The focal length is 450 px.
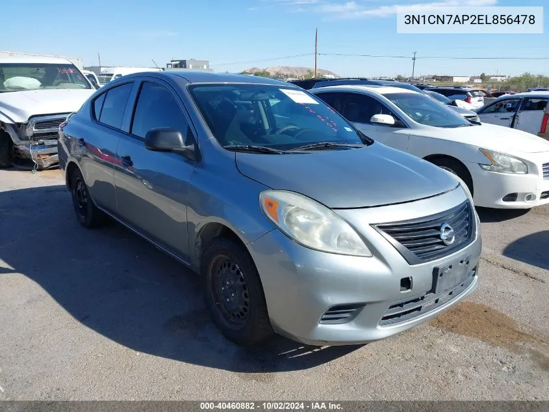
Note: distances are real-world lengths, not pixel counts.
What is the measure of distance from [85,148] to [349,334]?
347 cm

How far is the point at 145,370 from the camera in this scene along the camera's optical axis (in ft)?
8.98

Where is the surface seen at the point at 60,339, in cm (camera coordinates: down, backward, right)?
(91, -306, -146)

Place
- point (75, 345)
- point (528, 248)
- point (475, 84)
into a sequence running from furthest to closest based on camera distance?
point (475, 84), point (528, 248), point (75, 345)

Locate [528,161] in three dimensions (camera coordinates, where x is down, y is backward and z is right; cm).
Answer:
(-53, -534, 302)

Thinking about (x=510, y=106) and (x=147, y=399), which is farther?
(x=510, y=106)

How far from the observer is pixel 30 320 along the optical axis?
3.30 metres

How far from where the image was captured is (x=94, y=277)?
398cm

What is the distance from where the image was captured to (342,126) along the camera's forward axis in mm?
3953

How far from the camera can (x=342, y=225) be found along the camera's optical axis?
245cm

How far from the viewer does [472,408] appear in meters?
2.44

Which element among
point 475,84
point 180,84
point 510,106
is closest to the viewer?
point 180,84

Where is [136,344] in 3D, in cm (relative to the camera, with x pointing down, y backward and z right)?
(93, -301, -93)

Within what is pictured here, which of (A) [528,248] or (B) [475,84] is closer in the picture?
(A) [528,248]

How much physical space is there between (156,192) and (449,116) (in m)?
4.96

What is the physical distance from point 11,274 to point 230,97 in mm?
2549

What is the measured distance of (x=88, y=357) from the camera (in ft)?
9.37

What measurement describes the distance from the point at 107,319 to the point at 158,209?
2.93 feet

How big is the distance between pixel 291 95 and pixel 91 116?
7.30 ft

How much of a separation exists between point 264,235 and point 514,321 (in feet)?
6.96

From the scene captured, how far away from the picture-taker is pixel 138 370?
2730mm

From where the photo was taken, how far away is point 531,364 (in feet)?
9.21

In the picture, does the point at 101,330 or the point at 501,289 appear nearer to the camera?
the point at 101,330
